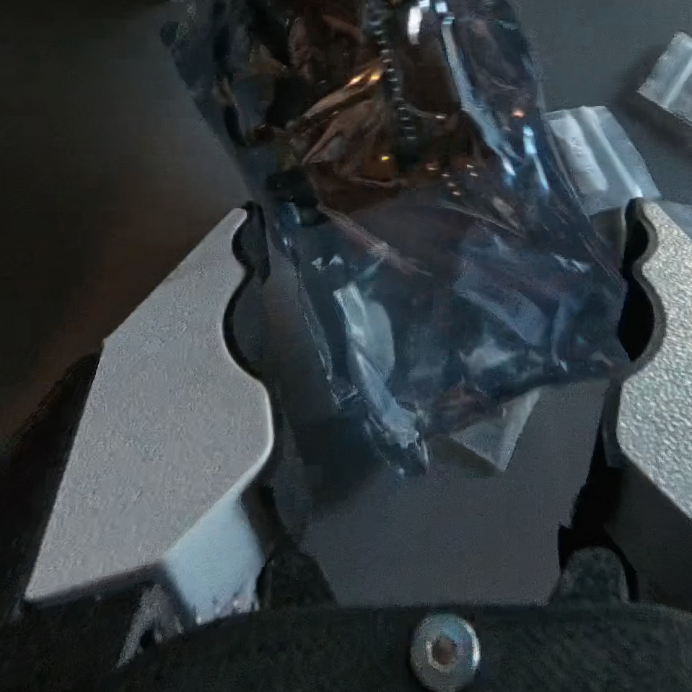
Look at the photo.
Q1. What's the camera depth reading for point [215, 535] (inches)?
A1. Point [215, 535] appears at a camera distance of 2.9 inches.

Q2. Give me the depth of point [200, 568]. Use inches.
A2. The range from the camera to point [200, 568] is 2.9 inches.

Q3. For point [356, 432] and point [225, 676], whose distance to the camera is larger?
A3. Out of point [356, 432] and point [225, 676], the one further from the camera is point [356, 432].

